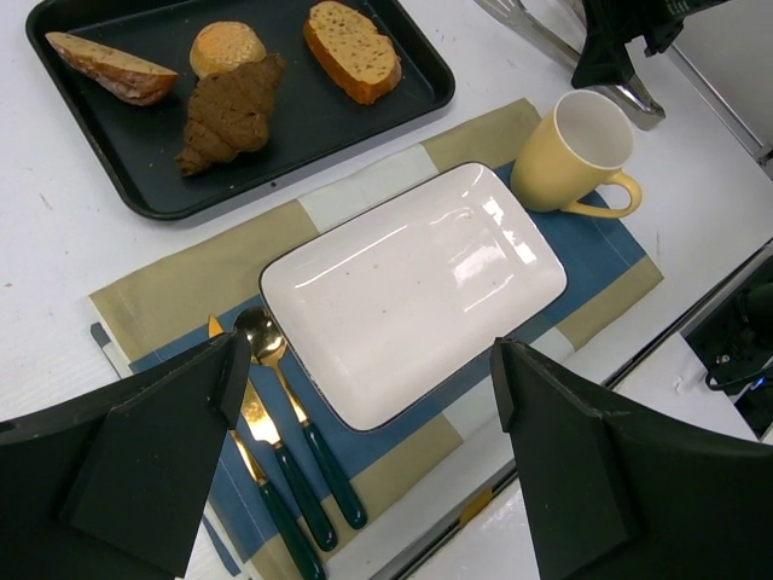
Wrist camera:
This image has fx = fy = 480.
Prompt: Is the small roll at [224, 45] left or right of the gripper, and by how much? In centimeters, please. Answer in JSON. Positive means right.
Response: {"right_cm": -14.1}

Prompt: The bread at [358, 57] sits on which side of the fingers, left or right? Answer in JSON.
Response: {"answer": "left"}

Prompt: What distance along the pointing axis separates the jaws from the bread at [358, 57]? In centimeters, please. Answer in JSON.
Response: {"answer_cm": 39.7}

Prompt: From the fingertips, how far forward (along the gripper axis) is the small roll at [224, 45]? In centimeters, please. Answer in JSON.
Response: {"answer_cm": 35.1}

